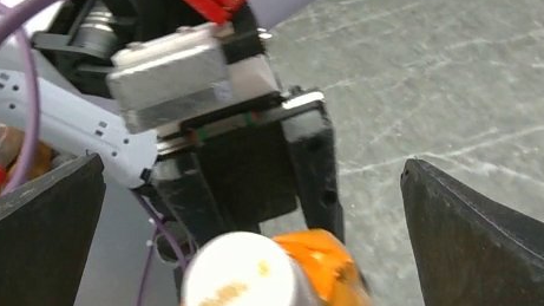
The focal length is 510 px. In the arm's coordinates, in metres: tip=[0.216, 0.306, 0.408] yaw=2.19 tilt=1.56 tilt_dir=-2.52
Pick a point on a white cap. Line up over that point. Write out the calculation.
White cap: pixel (251, 305)
Spot straight below the gripper: (311, 224)
Error right in the image ≈ 0.002 m
Error up in the image ≈ -0.040 m
Image right, in the arm's axes = (cos(yaw), sin(yaw)) = (cos(2.19), sin(2.19)) = (-0.580, 0.814)
Image up, in the arm's axes = (-sin(yaw), cos(yaw)) = (-0.814, -0.580)
Move = error right * image right + error up * image up = 0.002 * (-0.580, 0.814) + (-0.040) * (-0.814, -0.580) = (0.031, 0.025) m
Goal = tip + move = (0.216, 0.306) + (0.031, 0.025) = (0.247, 0.331) m
Length of the move = sqrt(0.031^2 + 0.025^2) = 0.040 m
Already lined up (within 0.02 m)? 0.040 >= 0.02, so no
